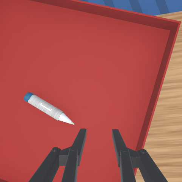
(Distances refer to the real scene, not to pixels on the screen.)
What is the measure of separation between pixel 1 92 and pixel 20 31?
4.30 inches

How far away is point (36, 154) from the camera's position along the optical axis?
0.759 ft

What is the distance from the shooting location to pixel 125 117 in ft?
0.676

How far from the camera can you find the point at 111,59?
205 millimetres

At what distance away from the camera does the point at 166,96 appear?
0.198 metres

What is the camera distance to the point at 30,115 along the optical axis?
229 mm

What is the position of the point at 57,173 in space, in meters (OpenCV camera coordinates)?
(-0.056, 0.139, 0.227)

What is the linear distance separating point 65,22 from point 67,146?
0.654 feet

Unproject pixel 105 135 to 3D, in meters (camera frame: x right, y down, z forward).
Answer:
(0.023, 0.071, 0.212)

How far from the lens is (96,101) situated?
211 mm

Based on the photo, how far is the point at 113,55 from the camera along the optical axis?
204 millimetres

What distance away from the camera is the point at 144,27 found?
0.195 metres

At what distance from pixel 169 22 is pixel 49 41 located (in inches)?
6.95

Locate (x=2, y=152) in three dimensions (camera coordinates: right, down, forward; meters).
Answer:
(-0.154, 0.108, 0.240)

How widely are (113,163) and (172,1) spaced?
0.867 feet

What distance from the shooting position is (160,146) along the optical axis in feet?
0.667

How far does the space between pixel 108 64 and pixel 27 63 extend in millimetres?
134

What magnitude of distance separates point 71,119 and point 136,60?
13.9cm
